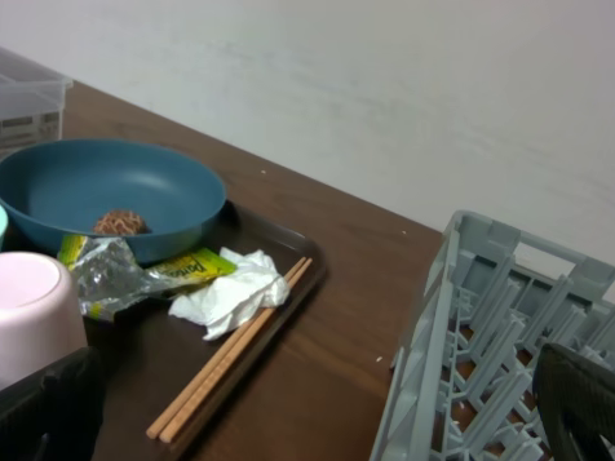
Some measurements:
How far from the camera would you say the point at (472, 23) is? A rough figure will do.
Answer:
0.50 meters
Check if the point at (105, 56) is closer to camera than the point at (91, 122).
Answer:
no
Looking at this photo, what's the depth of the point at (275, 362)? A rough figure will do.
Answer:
0.33 meters
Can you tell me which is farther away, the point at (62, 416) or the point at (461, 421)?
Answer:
the point at (461, 421)
